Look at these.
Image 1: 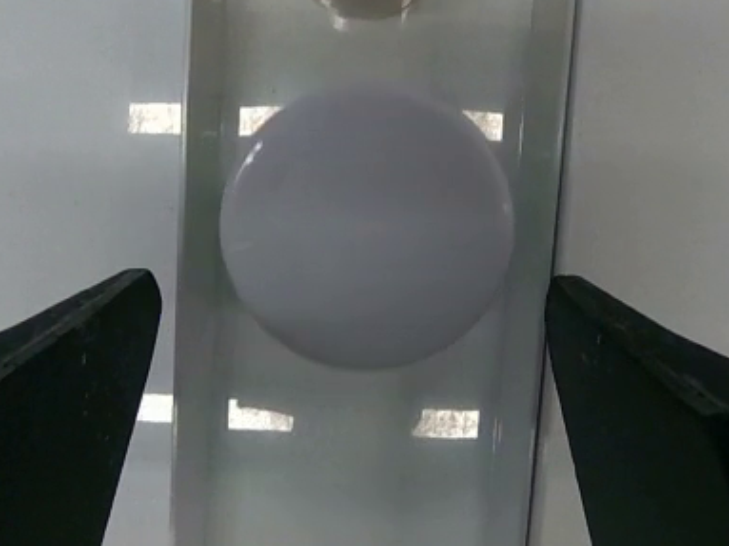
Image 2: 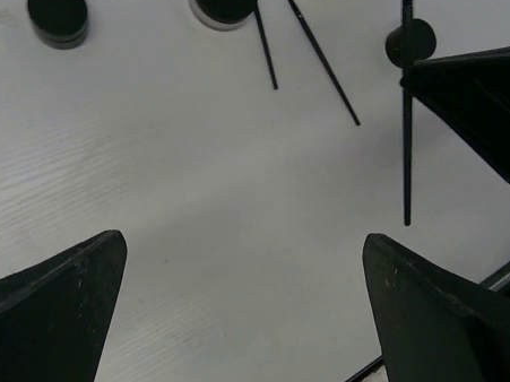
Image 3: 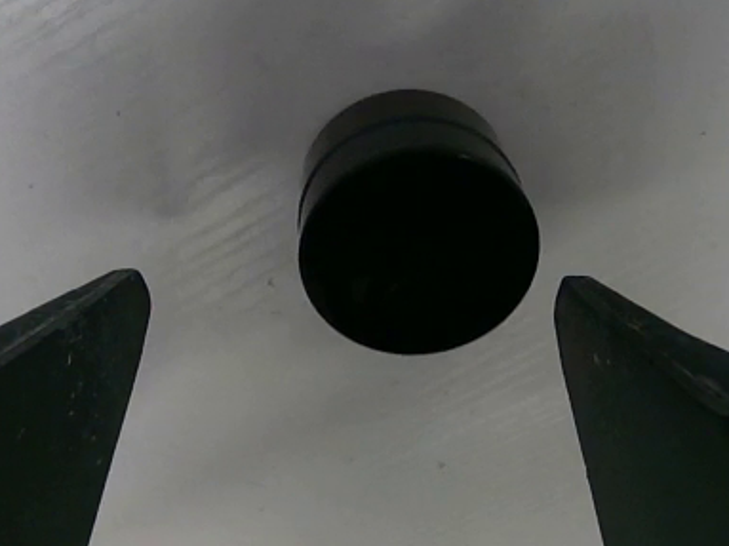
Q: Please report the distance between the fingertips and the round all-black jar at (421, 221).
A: 24 millimeters
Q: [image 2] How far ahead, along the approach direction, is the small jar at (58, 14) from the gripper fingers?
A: 242 millimeters
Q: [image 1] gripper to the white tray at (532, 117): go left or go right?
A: Right
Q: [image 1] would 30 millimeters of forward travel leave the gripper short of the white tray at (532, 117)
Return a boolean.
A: True
